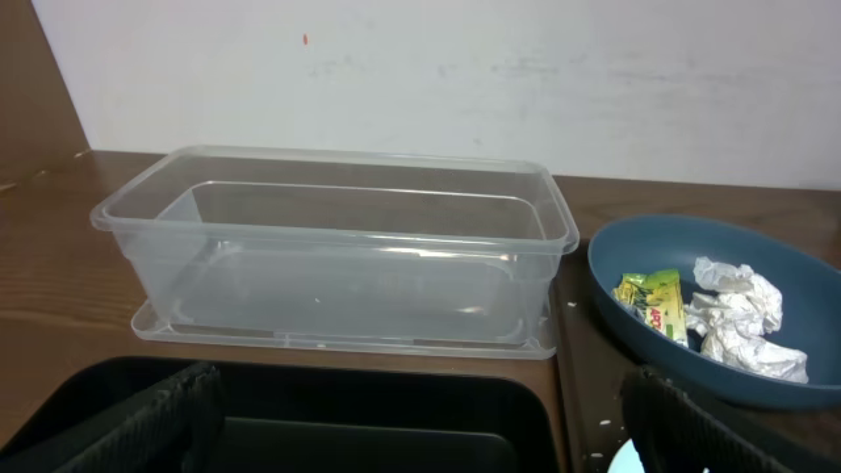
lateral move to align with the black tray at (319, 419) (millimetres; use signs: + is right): -64
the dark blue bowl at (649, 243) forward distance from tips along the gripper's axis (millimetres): 294
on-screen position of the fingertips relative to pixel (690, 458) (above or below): above
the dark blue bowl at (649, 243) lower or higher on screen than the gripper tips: higher
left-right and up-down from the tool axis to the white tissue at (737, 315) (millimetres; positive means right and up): 229, -114
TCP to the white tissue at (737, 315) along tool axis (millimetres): 181
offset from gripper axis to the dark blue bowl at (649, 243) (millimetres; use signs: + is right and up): 217, -113
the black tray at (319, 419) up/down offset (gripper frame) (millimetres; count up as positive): -146
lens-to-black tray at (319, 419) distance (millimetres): 264
